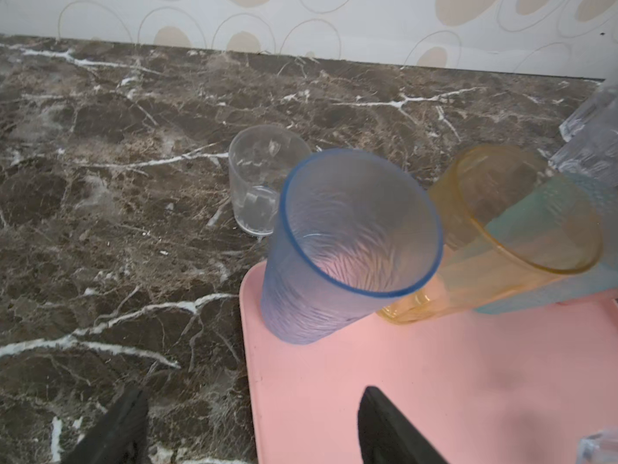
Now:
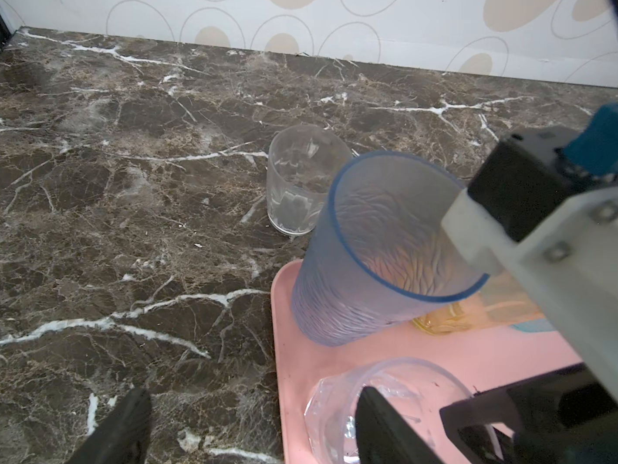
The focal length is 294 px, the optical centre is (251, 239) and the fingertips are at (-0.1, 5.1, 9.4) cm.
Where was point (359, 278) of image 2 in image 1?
[314, 281]
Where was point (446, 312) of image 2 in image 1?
[411, 300]
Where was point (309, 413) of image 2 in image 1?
[282, 414]
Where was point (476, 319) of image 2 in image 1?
[439, 305]
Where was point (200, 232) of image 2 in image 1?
[165, 239]
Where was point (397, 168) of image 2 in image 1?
[350, 165]
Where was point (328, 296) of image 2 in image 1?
[289, 298]
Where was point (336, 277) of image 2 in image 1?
[293, 279]
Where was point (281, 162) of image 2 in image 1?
[243, 162]
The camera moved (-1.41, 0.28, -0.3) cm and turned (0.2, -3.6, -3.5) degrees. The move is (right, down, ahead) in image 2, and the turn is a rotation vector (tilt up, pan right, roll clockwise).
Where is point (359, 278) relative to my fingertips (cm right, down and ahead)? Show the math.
Same point in image 1: (314, 281)
Lens distortion: small
Corrected for the turn = (314, 281) rotated by (-0.2, 3.6, 3.5) degrees = (331, 287)
Disparity in x = 331 - 359 = -28 px
Pixels from centre = 331 - 251 = 80 px
Depth = (focal length · move right - pixels from centre · move ahead) / disparity = (294 · (-1.41) - 80 · (-0.3)) / (-28) = (-414.54 - (-24)) / (-28) = -390.54 / (-28) = 13.9 cm
Right of the camera = (x - centre x) · depth / focal length = (359 - 251) · 13.9 / 294 = 5.1 cm
Down from the camera = (y - centre y) · depth / focal length = (278 - 239) · 13.9 / 294 = 1.8 cm
Offset = (right, down, depth) - fingertips = (5.1, 1.8, 13.9) - (-0.1, 5.1, 9.4) = (5.2, -3.3, 4.5) cm
Between the fingers? no
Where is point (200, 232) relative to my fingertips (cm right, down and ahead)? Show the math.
Same point in image 1: (165, 239)
Lens distortion: small
Corrected for the turn = (165, 239) rotated by (-0.2, 3.6, 3.5) degrees = (185, 235)
Disparity in x = 185 - 200 = -15 px
Pixels from centre = 185 - 251 = -66 px
Depth = (focal length · move right - pixels from centre · move ahead) / disparity = (294 · (-1.41) - (-66) · (-0.3)) / (-15) = (-414.54 - 19.8) / (-15) = -434.34 / (-15) = 29.0 cm
Right of the camera = (x - centre x) · depth / focal length = (200 - 251) · 29.0 / 294 = -5.0 cm
Down from the camera = (y - centre y) · depth / focal length = (232 - 239) · 29.0 / 294 = -0.7 cm
Offset = (right, down, depth) - fingertips = (-5.0, -0.7, 29.0) - (-0.1, 5.1, 9.4) = (-4.9, -5.8, 19.6) cm
Between the fingers? no
